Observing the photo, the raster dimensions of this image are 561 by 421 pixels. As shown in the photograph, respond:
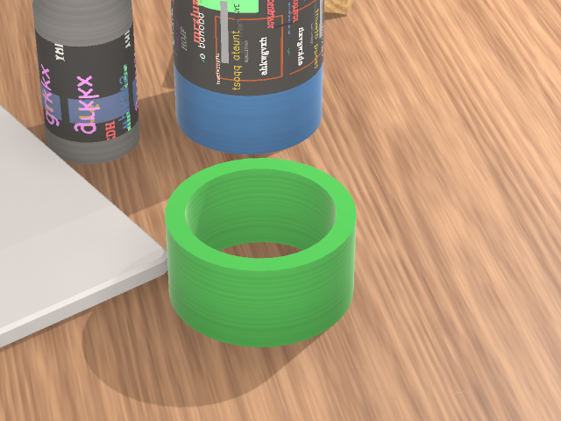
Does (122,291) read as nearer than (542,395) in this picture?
No

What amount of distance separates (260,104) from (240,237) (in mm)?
92

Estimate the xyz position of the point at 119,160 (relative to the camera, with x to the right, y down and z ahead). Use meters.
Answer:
(-0.093, -0.029, 0.934)

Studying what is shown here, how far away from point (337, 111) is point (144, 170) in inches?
5.06

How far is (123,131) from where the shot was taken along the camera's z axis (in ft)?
3.04

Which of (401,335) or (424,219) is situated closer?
(401,335)

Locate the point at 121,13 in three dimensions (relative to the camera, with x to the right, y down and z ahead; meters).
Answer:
(-0.087, -0.108, 0.887)

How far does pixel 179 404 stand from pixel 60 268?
0.364ft

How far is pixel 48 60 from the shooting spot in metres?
0.90

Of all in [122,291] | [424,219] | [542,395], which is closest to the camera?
[542,395]

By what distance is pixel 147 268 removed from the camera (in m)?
0.84

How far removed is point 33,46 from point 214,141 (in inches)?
6.62

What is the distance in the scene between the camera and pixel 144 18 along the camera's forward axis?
1067mm

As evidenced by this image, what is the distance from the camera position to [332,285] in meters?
0.80

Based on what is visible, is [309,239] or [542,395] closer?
[542,395]

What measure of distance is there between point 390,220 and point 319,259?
0.12 meters

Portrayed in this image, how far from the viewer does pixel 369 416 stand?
762 mm

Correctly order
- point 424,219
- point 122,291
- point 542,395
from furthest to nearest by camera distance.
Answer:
point 424,219 > point 122,291 > point 542,395

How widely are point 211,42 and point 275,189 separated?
0.10m

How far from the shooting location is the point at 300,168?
0.84 meters

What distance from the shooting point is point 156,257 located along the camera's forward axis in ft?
2.76

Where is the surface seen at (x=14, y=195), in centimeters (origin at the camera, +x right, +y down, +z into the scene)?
(-14.5, -0.8, 88.5)

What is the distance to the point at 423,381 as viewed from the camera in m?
0.78
